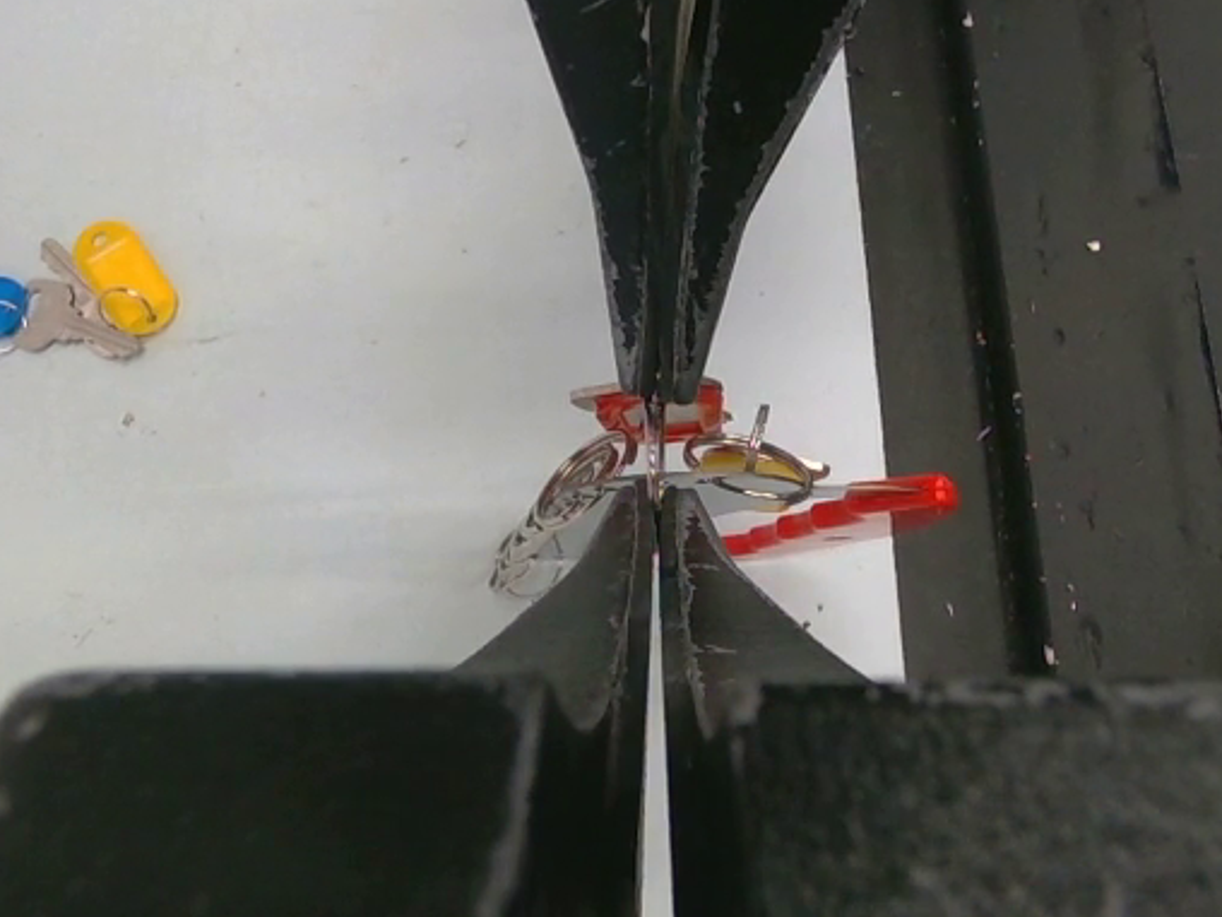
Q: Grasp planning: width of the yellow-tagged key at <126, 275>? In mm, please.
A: around 21mm
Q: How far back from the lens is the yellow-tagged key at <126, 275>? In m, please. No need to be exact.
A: around 0.31m
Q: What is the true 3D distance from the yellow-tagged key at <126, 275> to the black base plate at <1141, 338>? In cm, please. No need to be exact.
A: around 33cm
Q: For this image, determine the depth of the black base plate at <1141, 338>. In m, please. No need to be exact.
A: around 0.29m
